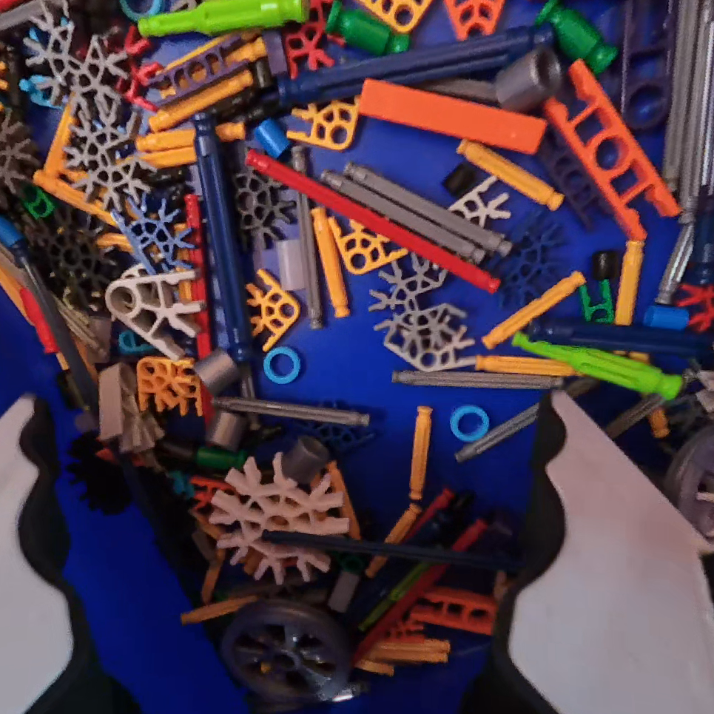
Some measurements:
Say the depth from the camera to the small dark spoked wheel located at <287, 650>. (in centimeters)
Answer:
15.8 cm
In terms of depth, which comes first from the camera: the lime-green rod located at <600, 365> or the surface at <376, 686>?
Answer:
The lime-green rod located at <600, 365>
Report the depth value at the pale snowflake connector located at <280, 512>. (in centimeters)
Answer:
15.2 cm
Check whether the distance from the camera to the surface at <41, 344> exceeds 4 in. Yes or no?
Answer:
Yes
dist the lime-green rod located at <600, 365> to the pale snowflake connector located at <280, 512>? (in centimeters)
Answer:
8.4 cm
